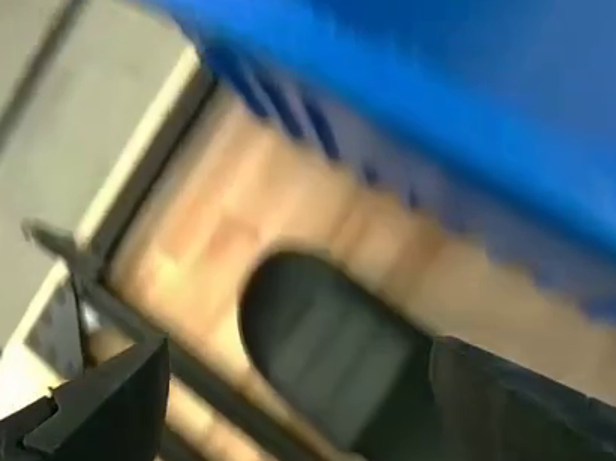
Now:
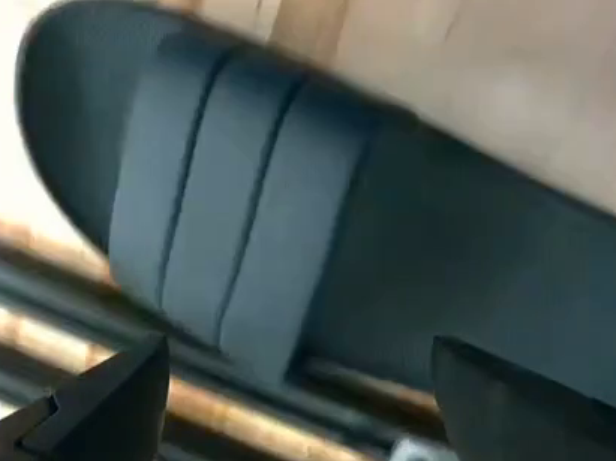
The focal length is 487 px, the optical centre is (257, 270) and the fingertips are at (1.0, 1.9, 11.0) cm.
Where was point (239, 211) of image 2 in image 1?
[336, 377]
